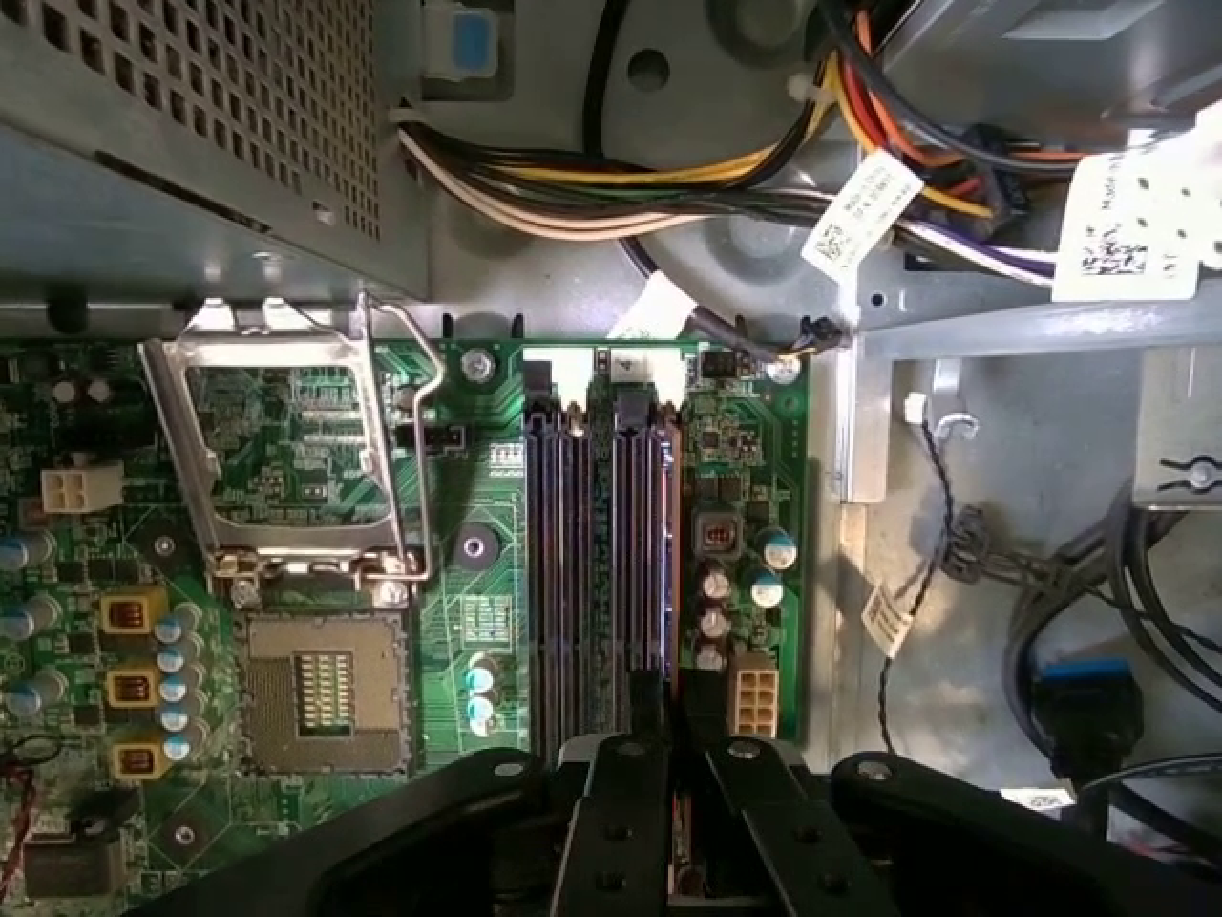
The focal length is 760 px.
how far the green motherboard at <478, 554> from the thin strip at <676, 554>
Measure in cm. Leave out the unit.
4.8
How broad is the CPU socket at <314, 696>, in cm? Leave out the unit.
4.0
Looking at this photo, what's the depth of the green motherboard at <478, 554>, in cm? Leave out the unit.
18.3
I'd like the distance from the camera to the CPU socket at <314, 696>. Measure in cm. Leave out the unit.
18.7
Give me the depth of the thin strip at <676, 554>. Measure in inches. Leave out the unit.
6.8
